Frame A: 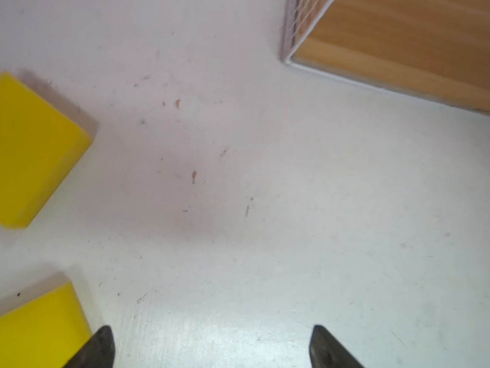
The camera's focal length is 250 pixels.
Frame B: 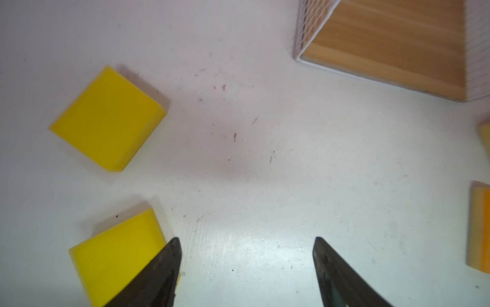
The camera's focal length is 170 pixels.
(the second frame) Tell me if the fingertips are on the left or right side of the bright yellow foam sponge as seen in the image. right
